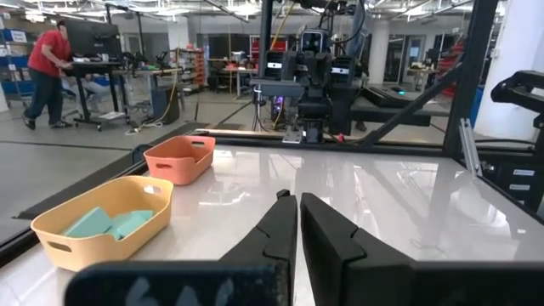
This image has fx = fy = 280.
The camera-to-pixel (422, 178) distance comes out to 46.7 centimeters.
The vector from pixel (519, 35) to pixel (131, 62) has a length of 377.9 centimeters.
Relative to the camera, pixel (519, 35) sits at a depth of 164.4 centimeters.
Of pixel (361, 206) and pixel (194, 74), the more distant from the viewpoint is pixel (194, 74).
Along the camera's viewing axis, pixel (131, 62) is 345.2 centimeters out.
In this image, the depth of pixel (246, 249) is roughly 6.3 centimeters.
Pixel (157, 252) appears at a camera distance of 31.4 centimeters.
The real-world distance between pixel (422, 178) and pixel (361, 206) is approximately 15.4 centimeters.
